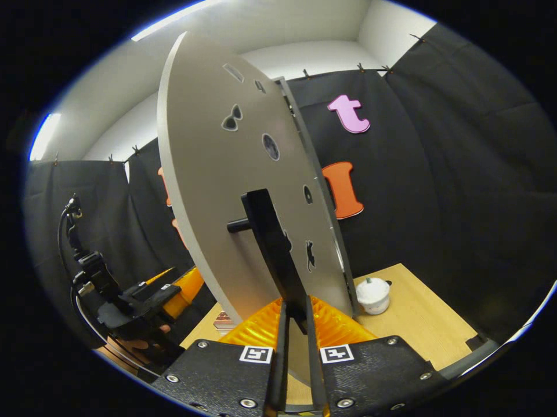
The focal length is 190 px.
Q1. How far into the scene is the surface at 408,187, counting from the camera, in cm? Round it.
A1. 68

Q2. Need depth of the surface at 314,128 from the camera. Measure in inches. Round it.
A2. 28

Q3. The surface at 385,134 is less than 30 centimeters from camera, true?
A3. No.

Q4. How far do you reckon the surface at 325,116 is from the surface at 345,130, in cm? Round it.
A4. 12

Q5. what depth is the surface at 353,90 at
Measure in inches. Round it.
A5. 27

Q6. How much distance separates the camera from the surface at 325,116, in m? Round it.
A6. 0.70

